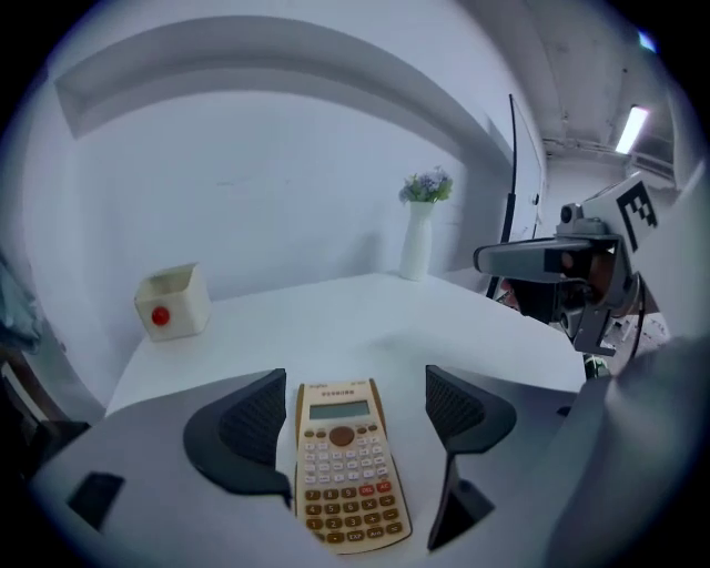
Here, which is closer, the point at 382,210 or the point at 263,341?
the point at 263,341

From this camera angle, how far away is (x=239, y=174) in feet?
1.23

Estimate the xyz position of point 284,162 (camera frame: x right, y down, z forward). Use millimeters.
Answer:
(-217, -373, 424)

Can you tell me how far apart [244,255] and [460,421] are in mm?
580

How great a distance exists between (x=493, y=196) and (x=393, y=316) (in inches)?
65.32

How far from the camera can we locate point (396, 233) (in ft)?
2.37

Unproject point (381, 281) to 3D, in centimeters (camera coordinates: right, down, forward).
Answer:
(8.0, -0.8, 51.9)

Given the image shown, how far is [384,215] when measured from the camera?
662mm

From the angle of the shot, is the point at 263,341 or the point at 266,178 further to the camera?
the point at 266,178

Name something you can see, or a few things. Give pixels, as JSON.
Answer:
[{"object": "calculator", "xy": [343, 467]}]

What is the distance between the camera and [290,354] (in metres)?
0.23

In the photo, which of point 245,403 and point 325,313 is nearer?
point 245,403

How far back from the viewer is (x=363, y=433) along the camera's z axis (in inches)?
4.59

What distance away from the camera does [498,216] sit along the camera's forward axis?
1319 mm

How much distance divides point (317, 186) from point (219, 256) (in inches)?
15.06

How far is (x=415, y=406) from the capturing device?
15.9cm

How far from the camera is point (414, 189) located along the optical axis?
44.1cm

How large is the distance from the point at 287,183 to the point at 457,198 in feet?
3.23
